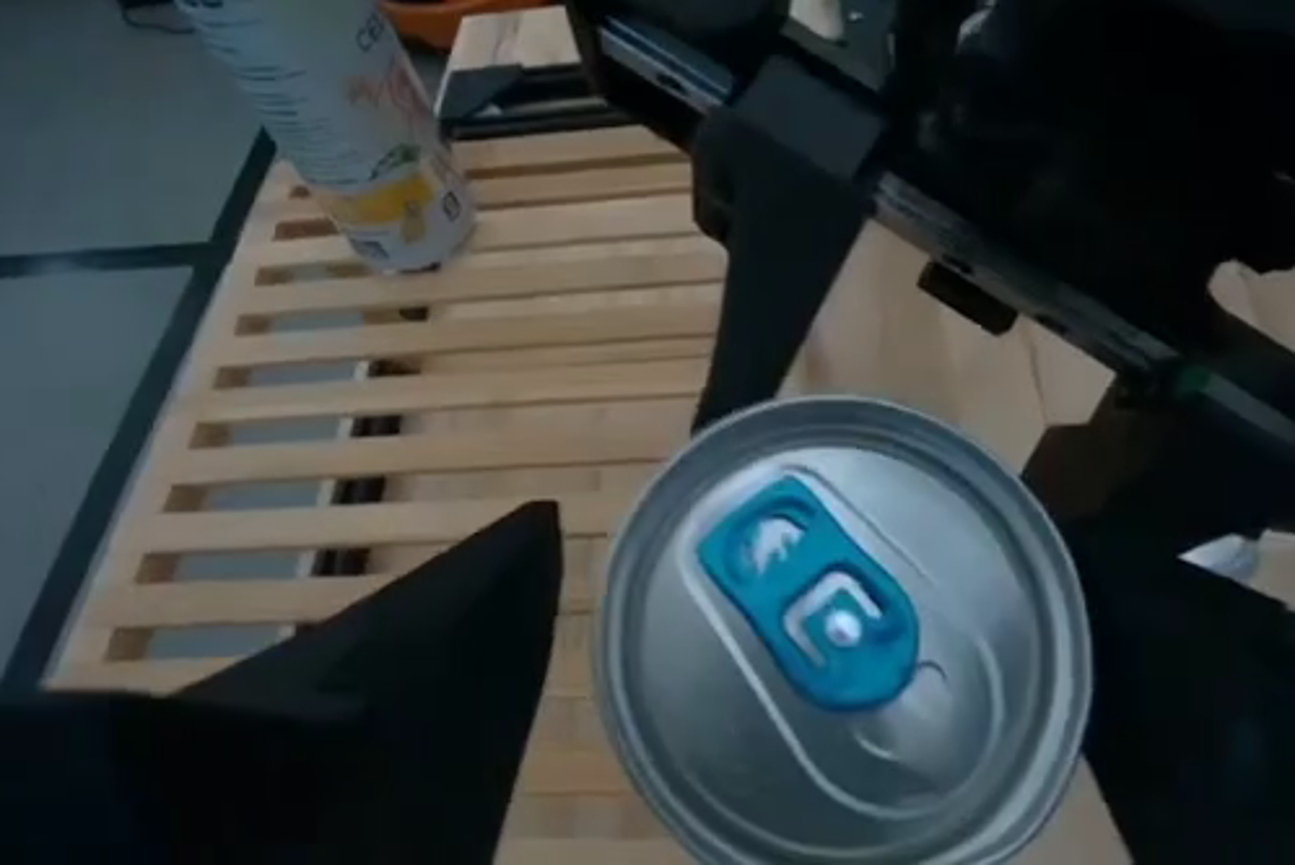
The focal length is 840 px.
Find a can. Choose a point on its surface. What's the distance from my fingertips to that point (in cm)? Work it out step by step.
Where the fingertips would meet: pixel (815, 552), depth ≈ 11.0 cm
Can: pixel (844, 635), depth ≈ 8.5 cm
Ahead = object depth - fingertip depth = 8.5 - 11.0 = -2.5 cm
Right of the fingertips ≈ 0.1 cm
Down from the fingertips ≈ 0.4 cm
Straight-line distance = √(ahead² + right² + down²) = √((-2.5)² + 0.1² + 0.4²) = 2.5 cm
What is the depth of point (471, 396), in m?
0.316
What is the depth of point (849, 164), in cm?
12.4
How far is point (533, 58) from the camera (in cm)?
70.9
